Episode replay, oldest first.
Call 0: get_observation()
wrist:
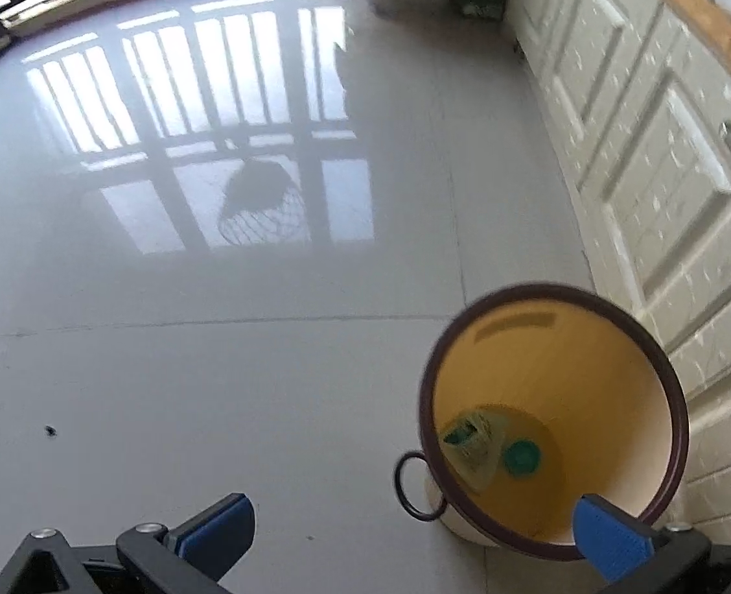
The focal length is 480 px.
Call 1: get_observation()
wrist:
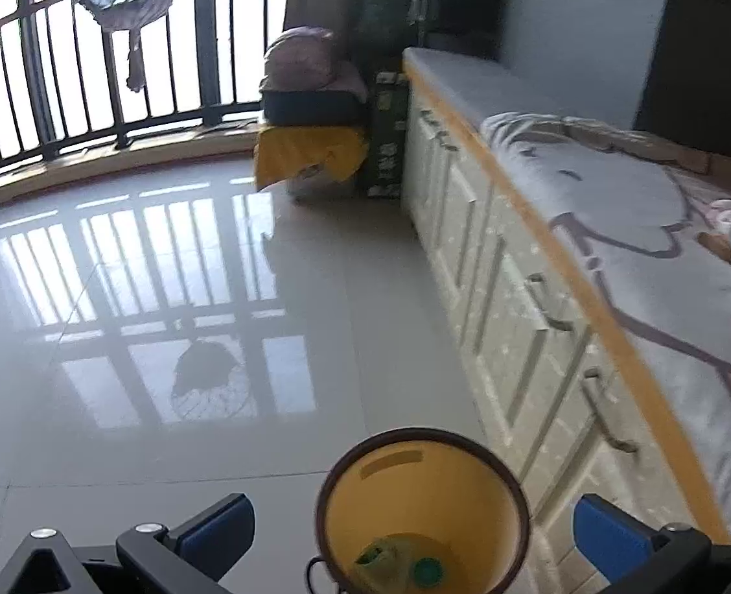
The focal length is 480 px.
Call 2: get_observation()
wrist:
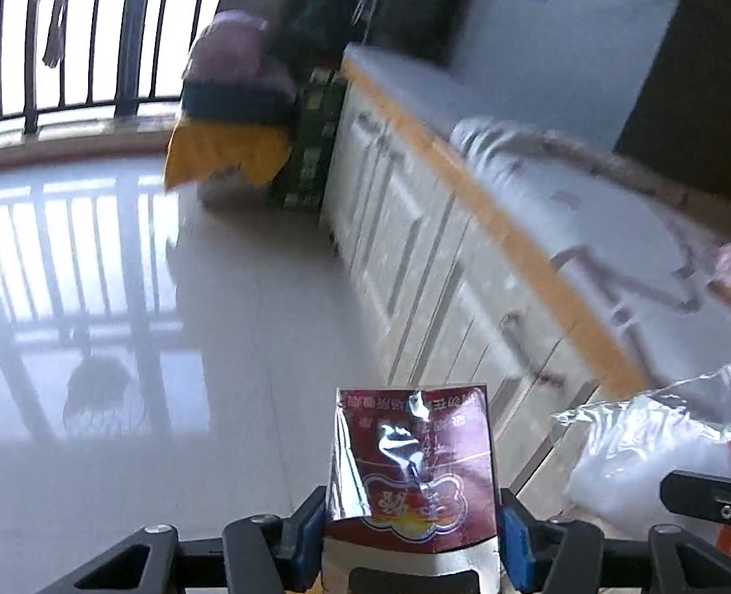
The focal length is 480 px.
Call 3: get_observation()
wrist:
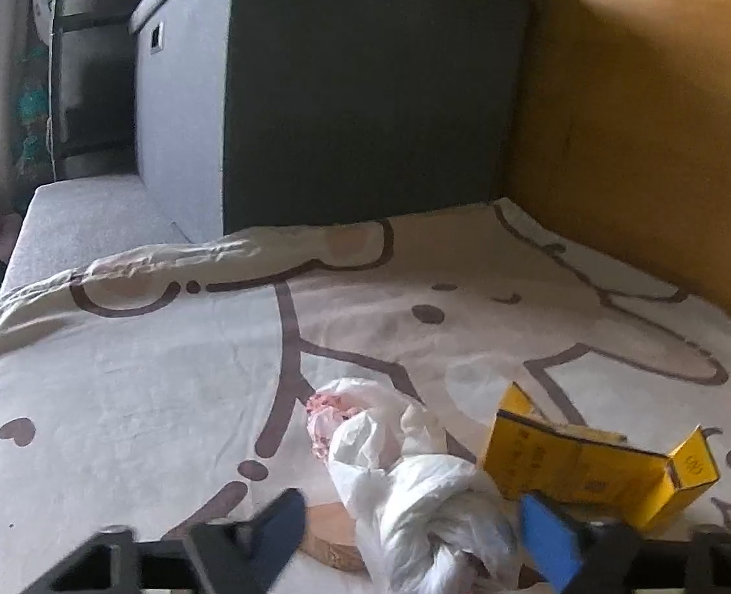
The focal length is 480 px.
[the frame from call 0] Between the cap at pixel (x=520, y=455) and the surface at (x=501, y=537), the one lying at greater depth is the cap at pixel (x=520, y=455).
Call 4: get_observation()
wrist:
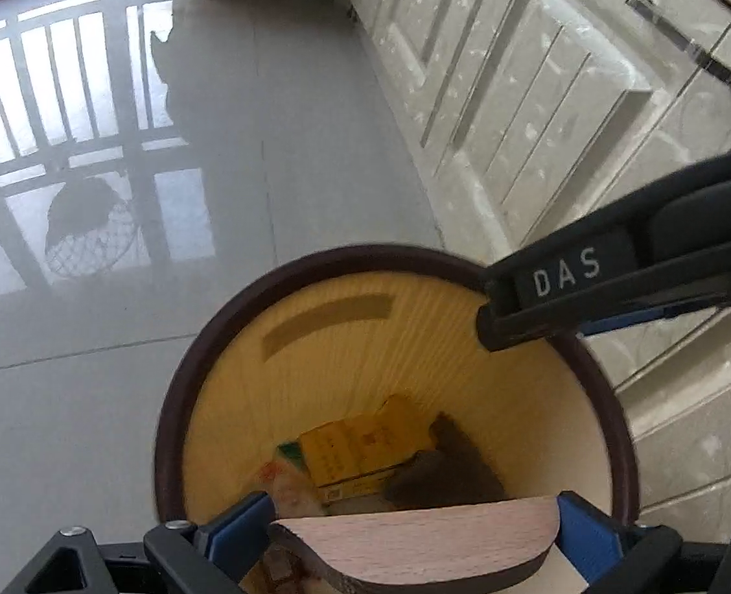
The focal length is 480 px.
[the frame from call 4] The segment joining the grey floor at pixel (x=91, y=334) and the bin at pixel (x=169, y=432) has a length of 15 inches.
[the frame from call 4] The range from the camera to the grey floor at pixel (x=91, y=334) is 20 inches.
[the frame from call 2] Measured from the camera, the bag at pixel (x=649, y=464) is 7 inches away.
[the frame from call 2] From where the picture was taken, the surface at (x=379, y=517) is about 5 inches away.
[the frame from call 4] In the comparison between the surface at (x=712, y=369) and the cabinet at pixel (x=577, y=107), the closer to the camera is the surface at (x=712, y=369).
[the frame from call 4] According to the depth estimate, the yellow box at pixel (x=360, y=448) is 14 inches from the camera.
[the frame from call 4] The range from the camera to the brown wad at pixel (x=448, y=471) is 14 inches.
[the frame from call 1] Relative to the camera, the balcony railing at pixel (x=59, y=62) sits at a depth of 65 inches.
